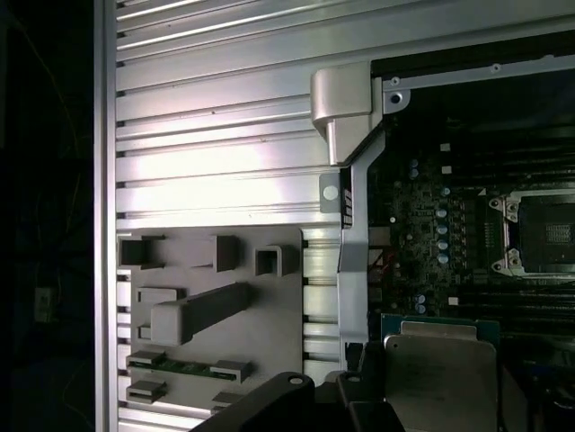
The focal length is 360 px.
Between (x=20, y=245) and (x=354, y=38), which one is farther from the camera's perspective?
(x=20, y=245)

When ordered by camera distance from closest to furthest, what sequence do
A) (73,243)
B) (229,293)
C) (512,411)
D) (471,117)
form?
(512,411)
(471,117)
(229,293)
(73,243)

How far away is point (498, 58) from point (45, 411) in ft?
6.351

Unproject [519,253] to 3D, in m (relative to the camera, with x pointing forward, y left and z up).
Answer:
(0.271, -0.180, -0.023)

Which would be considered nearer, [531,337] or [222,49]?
[531,337]

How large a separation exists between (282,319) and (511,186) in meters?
0.225

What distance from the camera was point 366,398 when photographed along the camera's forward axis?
11.6cm

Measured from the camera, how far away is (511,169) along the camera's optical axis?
0.274m

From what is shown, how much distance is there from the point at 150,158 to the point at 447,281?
0.323 metres

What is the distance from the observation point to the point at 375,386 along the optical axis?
130 millimetres

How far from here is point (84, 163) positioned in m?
1.491

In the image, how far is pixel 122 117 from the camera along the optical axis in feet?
1.337

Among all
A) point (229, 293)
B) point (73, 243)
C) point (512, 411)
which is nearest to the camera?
point (512, 411)

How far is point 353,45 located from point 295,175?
5.26 inches

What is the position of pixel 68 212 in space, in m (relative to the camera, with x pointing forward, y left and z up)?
(1.493, 0.918, 0.042)

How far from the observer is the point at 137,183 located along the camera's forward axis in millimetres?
402

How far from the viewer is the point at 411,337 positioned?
155 millimetres

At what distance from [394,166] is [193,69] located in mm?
239

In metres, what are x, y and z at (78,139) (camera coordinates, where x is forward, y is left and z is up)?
(1.513, 0.888, 0.359)

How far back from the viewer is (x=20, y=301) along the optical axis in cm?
155.4

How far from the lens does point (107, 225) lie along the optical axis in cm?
40.5

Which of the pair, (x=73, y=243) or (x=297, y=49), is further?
(x=73, y=243)

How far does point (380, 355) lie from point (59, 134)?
5.871 ft
